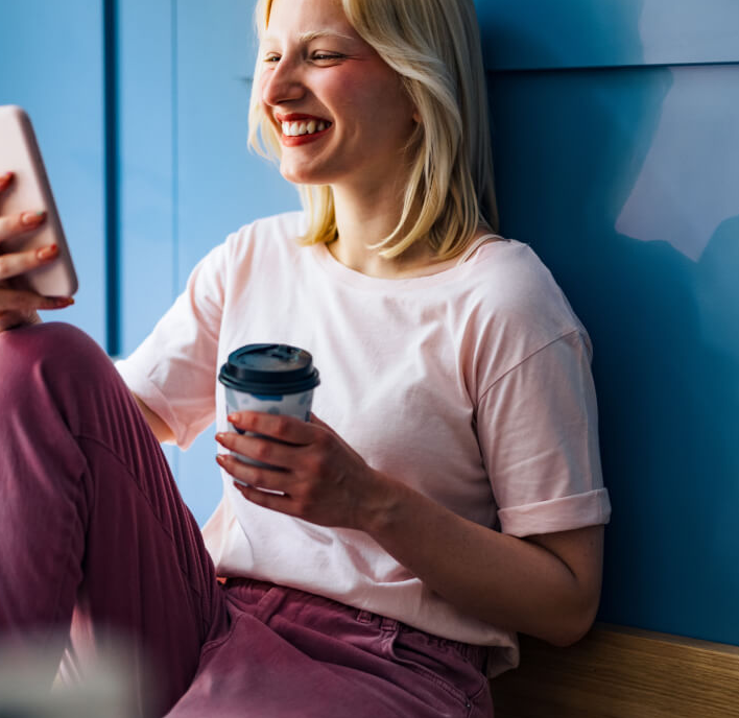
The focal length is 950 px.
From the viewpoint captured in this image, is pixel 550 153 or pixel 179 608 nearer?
pixel 179 608

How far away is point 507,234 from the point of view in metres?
1.36

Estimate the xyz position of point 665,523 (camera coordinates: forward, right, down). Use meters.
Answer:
(1.28, 0.39, 0.22)

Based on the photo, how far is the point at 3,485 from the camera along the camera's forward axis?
955mm

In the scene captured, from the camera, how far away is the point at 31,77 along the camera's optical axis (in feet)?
5.60

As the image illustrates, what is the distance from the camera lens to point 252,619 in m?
1.12

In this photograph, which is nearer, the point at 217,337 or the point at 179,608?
the point at 179,608

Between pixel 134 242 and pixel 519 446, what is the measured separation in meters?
0.85

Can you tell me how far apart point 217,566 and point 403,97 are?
26.2 inches

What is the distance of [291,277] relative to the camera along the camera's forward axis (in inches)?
51.3

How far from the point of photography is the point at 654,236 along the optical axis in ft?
4.06

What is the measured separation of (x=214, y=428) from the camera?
157cm

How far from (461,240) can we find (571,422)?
271 millimetres

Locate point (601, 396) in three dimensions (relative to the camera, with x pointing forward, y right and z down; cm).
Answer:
(130, 31, 5)

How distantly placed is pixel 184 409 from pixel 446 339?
0.45 meters

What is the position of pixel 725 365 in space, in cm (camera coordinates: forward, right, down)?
(122, 45, 1)

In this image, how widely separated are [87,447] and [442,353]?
43 centimetres

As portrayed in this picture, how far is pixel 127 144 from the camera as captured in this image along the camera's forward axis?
1.64 m

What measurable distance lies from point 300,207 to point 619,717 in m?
0.87

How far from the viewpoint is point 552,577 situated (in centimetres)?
112
